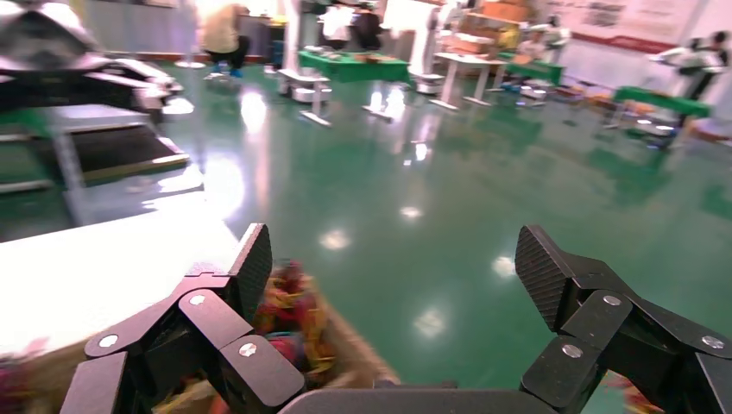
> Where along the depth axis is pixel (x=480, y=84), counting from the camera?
Roughly 500.3 cm.
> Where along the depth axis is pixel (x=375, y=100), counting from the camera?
Roughly 438.3 cm.
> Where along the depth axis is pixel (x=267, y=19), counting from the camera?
Roughly 464.3 cm.
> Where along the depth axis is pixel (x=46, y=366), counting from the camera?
Roughly 34.5 cm.
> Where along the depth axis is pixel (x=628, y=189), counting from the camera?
Roughly 309.7 cm.
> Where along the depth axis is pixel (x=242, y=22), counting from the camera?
Roughly 449.5 cm.
